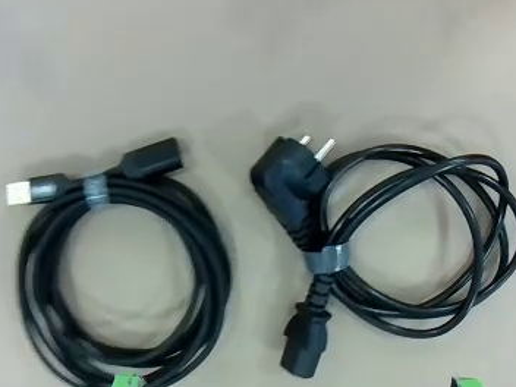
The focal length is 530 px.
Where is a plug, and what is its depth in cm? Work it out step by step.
Position in the image: (289, 176)
Endpoints: (251, 172), (320, 194)
Span in pixels = √((320 - 251)² + (194 - 172)²) = 72 px
True span ≈ 3.8 cm
Depth = focal length × true span / span in pixels = 530 × 3.8 / 72 = 28.0 cm
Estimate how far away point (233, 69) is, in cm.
28.0
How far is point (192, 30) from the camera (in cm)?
27.1
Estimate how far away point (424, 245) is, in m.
0.324
